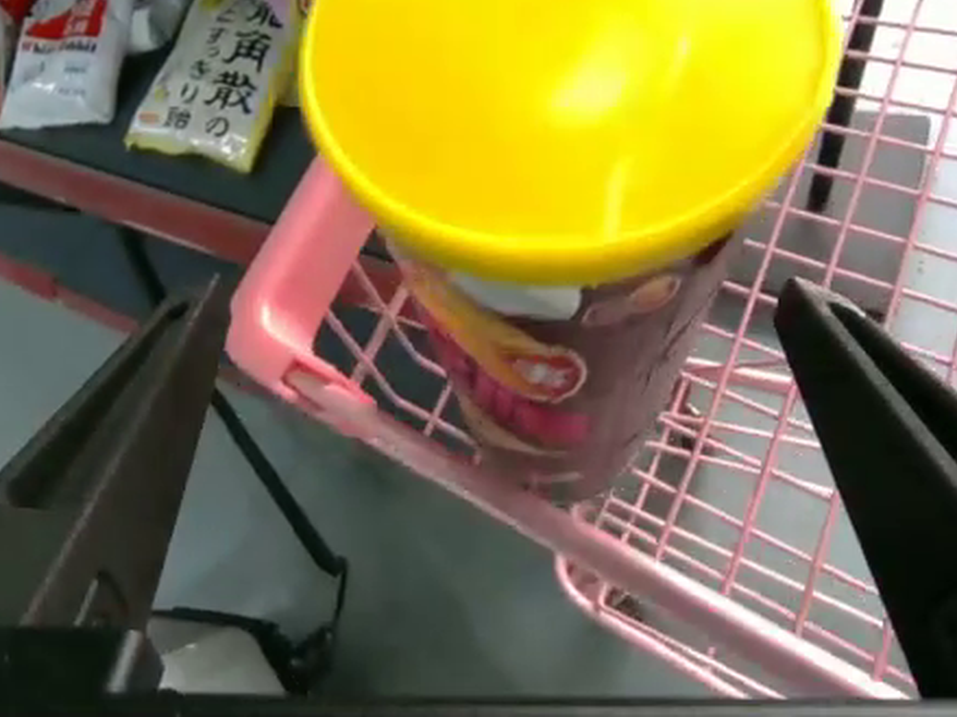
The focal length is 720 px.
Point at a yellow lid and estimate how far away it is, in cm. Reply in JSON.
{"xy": [570, 81], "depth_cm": 8.2}
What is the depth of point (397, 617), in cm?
83.6
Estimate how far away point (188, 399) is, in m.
0.099
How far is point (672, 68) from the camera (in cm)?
8.0
